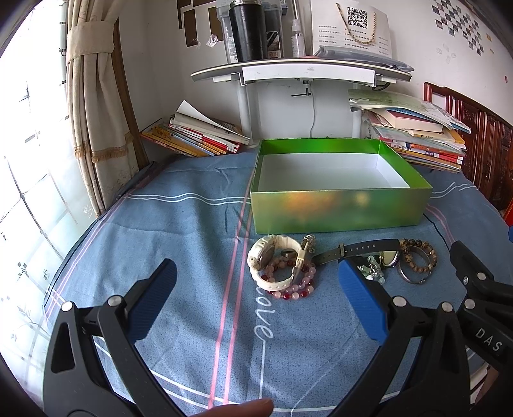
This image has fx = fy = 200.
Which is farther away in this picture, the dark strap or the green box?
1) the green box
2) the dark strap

1

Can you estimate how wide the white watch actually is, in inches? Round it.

2 in

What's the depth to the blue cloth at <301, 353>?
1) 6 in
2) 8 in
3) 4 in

1

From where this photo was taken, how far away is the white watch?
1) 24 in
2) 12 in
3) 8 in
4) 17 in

3

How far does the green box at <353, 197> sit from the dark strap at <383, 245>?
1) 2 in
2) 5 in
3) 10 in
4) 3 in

4

